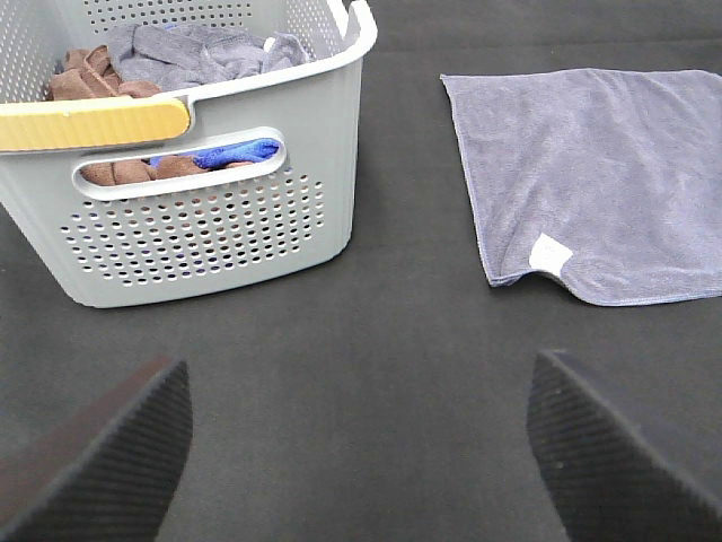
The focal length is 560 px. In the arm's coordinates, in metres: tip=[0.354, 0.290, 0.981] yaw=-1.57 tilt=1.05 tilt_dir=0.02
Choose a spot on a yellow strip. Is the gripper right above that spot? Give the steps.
Yellow strip: pixel (91, 123)
Going straight down, the gripper lands: below the image
Gap right in the image ≈ -0.136 m
Gap up in the image ≈ 0.177 m
Image right, in the arm's axes = (cos(yaw), sin(yaw)) = (cos(-1.57), sin(-1.57)) = (0.001, -1.000)
Image up, in the arm's axes = (-sin(yaw), cos(yaw)) = (1.000, 0.001)
Move = gap right × image right + gap up × image up = -0.136 × (0.001, -1.000) + 0.177 × (1.000, 0.001) = (0.177, 0.136) m
Goal = tip + move = (0.354, 0.290) + (0.177, 0.136) = (0.531, 0.426) m
Length of the move = √(0.177² + 0.136²) = 0.223 m
Lined up (within 0.02 m)? 0.223 ≥ 0.02, so no
